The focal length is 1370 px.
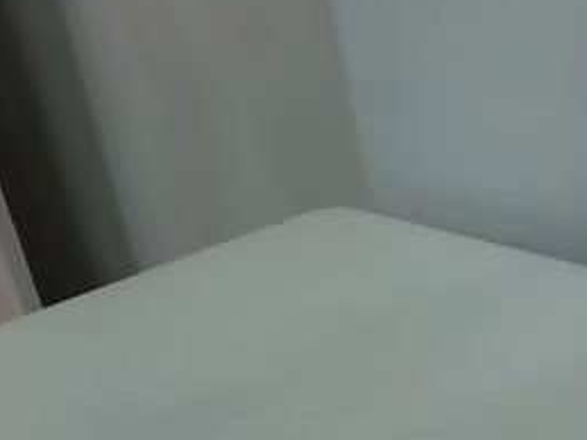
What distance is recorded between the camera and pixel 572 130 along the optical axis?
2.494 feet

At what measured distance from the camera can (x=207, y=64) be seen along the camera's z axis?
1487mm

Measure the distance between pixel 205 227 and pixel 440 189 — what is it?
2.532 ft

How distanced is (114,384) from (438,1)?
11.67 inches

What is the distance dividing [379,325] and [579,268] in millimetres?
120

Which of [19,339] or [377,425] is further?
[19,339]

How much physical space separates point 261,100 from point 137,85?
0.29 meters

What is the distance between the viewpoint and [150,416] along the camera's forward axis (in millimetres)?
690

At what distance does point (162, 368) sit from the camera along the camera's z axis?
2.460 ft

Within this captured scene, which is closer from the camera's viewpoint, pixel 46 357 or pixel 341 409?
pixel 341 409

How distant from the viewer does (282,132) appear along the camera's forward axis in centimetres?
140.3

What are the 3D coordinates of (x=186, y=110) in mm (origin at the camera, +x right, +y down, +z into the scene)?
(-120, -124, 1568)

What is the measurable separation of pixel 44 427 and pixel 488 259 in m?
0.28

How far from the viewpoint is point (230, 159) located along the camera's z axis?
152.1 centimetres

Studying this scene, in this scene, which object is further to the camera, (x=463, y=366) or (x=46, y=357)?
(x=46, y=357)

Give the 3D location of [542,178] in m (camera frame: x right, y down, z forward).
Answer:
(0.144, -0.024, 0.795)

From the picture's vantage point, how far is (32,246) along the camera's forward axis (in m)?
2.16

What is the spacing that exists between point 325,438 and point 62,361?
0.735 ft

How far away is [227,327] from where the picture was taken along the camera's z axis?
0.79 metres

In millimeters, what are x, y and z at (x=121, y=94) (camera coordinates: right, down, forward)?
(-211, -154, 1705)

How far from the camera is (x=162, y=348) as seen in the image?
781 millimetres
